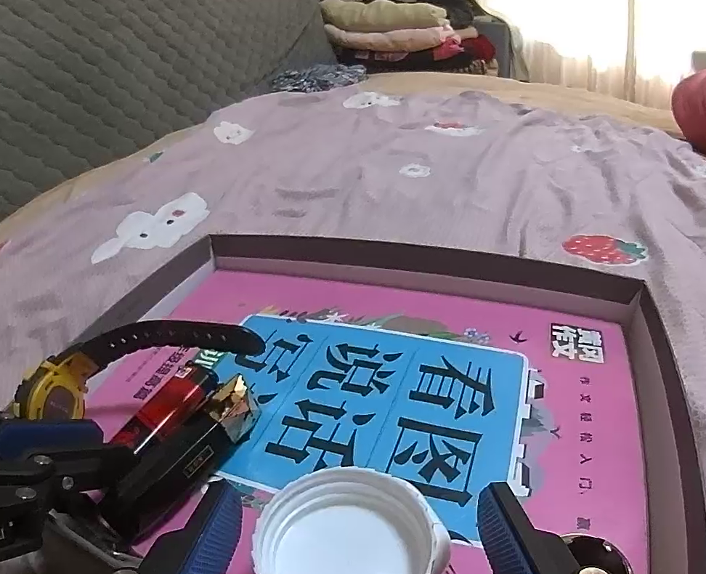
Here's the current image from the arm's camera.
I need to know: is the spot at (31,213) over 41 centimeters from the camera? Yes.
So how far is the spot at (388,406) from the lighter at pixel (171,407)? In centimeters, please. 10.3 centimeters.
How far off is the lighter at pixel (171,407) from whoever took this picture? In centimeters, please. 19.4 centimeters.
